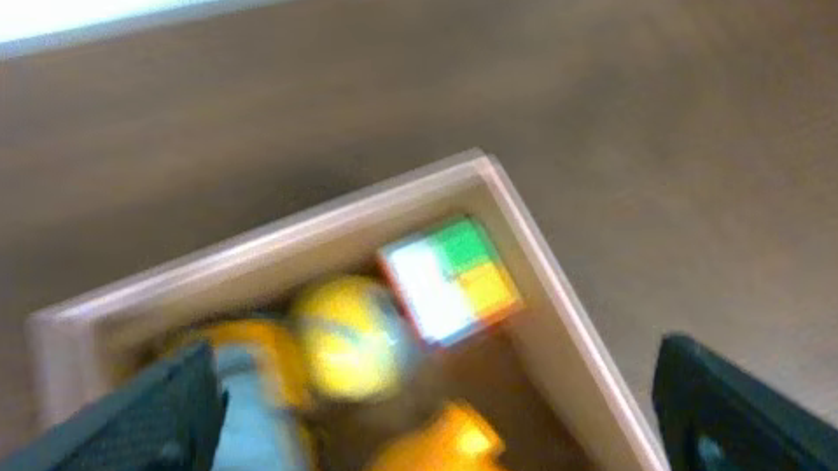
Query: Does the yellow ball have a width larger than 9 cm? True or false?
Result: False
Query: Now find how far the yellow ball seen at [356, 342] is from the multicoloured cube seen at [448, 275]. In cm, please. A rough figure will do.
Result: 6
